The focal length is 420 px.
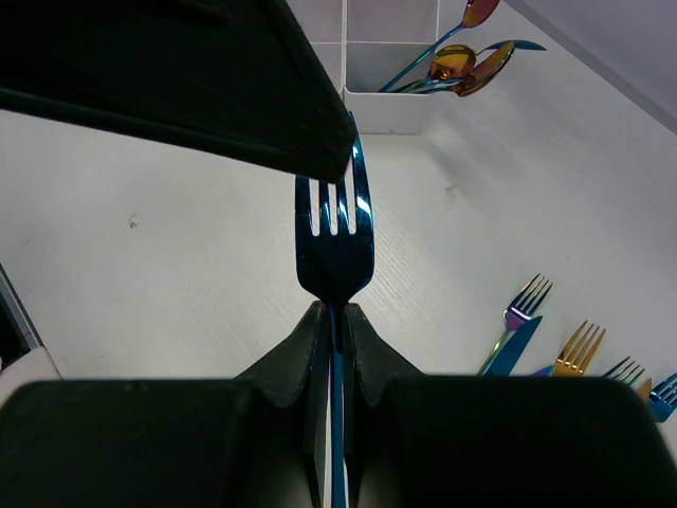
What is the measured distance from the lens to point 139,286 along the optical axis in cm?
43.6

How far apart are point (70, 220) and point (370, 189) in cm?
33.8

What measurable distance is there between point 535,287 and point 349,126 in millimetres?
399

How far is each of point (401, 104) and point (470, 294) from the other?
0.210 meters

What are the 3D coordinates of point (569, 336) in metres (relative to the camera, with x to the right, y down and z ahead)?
(0.231, 0.082, 0.406)

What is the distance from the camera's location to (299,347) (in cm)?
9.8

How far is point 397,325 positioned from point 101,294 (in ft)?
1.013

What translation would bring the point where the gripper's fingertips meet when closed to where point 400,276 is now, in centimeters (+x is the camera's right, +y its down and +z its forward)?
(6.8, 0.4, 28.3)

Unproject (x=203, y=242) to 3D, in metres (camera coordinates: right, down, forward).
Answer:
(-0.142, -0.010, 0.450)

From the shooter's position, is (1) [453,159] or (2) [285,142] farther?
(1) [453,159]

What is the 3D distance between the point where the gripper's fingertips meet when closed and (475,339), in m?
0.301

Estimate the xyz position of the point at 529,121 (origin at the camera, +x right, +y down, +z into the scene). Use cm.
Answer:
(23.1, -15.6, 49.1)

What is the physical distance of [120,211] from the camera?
465 millimetres

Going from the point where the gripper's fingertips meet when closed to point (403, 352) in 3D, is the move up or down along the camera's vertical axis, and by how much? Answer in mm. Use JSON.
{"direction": "down", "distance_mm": 77}

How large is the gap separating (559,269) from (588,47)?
12.17 inches

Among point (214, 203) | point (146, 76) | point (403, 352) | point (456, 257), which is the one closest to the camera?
point (146, 76)

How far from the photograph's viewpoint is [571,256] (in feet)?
1.423

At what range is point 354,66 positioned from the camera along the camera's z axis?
44.7 cm

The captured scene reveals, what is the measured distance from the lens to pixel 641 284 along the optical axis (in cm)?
42.1

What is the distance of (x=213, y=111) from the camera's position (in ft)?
0.257

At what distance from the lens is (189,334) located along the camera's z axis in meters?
0.417

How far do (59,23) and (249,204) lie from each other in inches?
15.69

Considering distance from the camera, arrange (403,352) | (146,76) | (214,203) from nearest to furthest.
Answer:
(146,76), (403,352), (214,203)

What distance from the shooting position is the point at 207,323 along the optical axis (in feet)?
1.380

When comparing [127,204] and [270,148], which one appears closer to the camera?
[270,148]

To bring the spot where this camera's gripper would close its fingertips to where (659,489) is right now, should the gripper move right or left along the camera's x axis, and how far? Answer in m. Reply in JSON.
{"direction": "right", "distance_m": 0.022}

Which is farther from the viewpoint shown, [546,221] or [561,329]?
[546,221]
